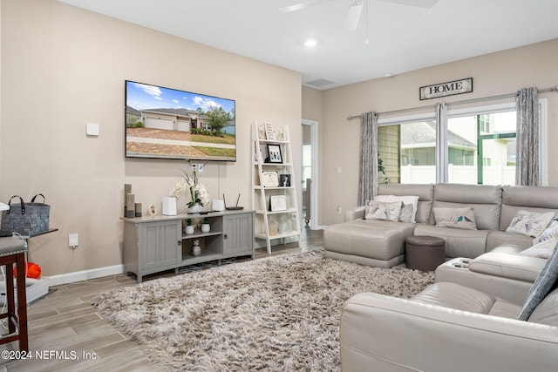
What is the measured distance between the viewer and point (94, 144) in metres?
3.58

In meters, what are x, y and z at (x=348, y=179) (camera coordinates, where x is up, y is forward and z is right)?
(0.13, 6.50, 1.32)

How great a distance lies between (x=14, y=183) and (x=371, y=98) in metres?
5.34

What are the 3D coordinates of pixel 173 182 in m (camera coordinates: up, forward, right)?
(0.04, 4.20, -1.30)

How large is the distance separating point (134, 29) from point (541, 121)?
5.15 m

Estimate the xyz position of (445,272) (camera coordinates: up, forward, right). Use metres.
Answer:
(-0.58, 2.29, 1.12)

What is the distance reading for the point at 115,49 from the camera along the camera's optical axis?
3729 millimetres

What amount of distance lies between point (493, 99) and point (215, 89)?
12.8 feet

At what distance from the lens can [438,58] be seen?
16.6ft

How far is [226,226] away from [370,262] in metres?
1.74

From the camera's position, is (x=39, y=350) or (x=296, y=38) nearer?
(x=39, y=350)

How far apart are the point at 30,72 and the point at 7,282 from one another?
213 centimetres

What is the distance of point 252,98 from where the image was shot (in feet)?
16.6

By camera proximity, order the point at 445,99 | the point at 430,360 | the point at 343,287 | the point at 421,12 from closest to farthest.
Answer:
the point at 430,360, the point at 343,287, the point at 421,12, the point at 445,99

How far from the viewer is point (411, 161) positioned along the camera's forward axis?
19.5ft

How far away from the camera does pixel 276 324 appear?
2.32 meters

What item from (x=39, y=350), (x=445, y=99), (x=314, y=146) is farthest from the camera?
(x=314, y=146)

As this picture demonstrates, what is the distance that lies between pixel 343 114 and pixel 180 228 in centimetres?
411

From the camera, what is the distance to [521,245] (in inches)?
129

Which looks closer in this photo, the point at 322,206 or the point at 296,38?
the point at 296,38

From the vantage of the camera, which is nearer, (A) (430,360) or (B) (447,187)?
(A) (430,360)

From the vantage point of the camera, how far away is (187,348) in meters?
2.01

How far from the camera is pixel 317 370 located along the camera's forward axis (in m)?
1.75
